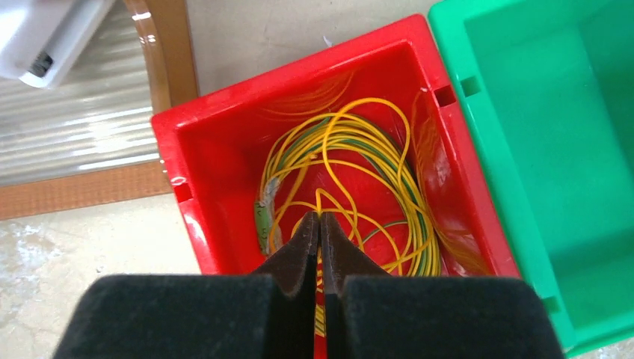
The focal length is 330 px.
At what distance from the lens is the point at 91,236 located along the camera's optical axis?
217 mm

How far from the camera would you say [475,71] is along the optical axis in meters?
0.123

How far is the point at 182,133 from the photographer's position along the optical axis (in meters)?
0.134

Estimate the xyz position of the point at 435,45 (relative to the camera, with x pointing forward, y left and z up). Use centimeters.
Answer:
(12.7, -4.4, 5.4)

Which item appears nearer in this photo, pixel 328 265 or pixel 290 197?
pixel 328 265

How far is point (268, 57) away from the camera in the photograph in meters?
0.209

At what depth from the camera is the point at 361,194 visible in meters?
0.201

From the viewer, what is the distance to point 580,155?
193 millimetres

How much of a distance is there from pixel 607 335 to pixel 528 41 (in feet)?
0.519

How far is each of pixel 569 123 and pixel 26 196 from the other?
331 millimetres

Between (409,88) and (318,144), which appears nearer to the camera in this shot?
(409,88)

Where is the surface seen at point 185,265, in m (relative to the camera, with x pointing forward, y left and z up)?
(0.213, 0.091, -0.053)

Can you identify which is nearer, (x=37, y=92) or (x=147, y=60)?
(x=147, y=60)

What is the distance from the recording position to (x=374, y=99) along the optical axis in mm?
166

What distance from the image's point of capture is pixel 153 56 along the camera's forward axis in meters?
0.172

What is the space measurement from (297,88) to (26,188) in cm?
18.6

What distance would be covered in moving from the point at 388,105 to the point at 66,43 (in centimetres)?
19.1
